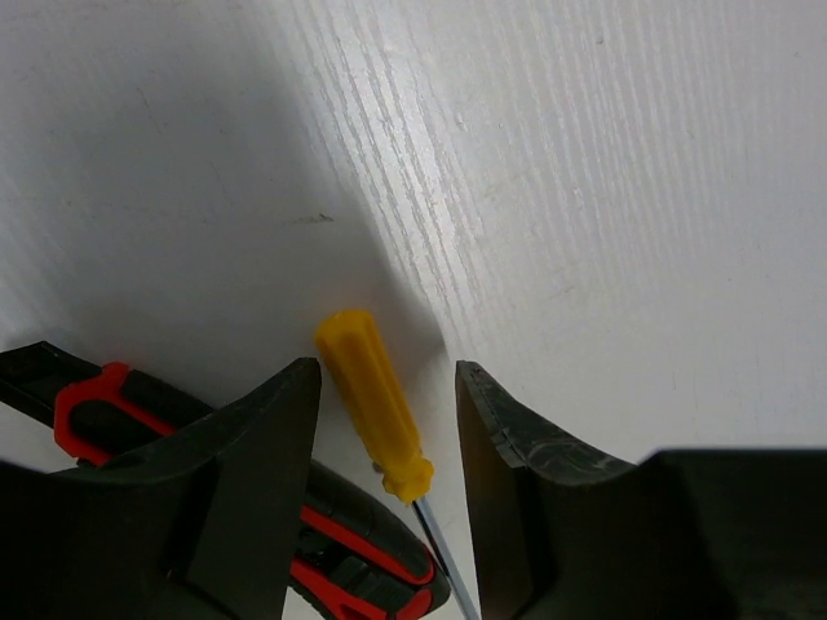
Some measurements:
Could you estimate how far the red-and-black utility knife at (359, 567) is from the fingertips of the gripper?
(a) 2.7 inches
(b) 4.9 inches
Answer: (a) 2.7 inches
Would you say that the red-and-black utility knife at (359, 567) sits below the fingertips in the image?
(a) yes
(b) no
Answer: (a) yes
